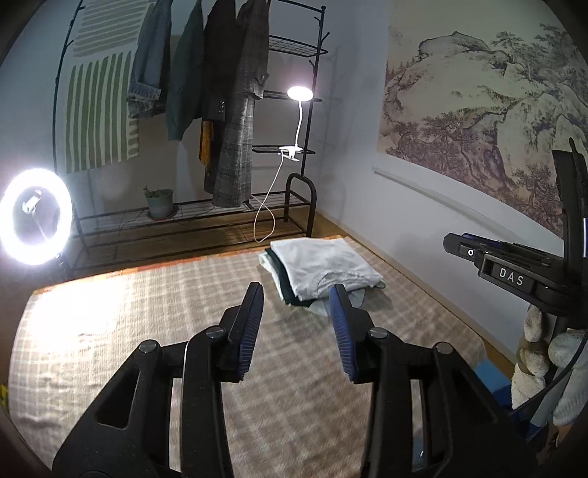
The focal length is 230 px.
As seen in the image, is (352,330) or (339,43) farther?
(339,43)

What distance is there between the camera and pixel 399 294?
0.550 m

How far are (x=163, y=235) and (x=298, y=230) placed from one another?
2.803ft

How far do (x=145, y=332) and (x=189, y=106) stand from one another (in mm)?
727

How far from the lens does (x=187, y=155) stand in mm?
1250

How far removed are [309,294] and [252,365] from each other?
18.3cm

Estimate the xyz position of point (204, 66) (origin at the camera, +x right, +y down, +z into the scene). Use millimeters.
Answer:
(-338, -620, 632)

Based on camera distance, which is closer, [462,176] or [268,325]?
[268,325]

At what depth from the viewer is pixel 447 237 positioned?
0.584 feet

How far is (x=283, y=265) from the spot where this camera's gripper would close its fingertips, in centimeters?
38.6

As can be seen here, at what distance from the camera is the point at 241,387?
294 mm

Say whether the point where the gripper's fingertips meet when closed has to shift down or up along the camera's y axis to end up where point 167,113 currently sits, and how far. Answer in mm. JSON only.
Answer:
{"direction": "up", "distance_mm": 455}

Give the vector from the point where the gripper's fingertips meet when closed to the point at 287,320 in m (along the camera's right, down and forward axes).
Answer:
(-0.015, 0.143, 0.309)

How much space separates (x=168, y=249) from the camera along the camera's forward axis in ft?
3.557

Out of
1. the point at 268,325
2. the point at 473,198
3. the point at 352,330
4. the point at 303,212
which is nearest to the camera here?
the point at 352,330

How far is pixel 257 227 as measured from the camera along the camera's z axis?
4.762 ft

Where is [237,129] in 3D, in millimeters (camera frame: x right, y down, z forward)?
(-220, -392, 783)

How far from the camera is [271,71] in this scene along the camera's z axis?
3.957 feet

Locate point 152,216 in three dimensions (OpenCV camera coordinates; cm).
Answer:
(-69.1, -8.0, 94.2)

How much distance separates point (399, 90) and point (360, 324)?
1.265m

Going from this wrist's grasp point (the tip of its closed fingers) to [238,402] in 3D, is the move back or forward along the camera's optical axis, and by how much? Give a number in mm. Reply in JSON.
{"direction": "forward", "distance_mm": 139}

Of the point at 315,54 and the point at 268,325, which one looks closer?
the point at 268,325

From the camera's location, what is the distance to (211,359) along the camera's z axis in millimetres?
64

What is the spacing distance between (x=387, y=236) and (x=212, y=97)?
1122 mm

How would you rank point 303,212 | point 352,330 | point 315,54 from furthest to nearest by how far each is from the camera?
point 303,212
point 315,54
point 352,330

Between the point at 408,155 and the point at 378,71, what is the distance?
55.7 centimetres

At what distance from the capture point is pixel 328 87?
142.9cm
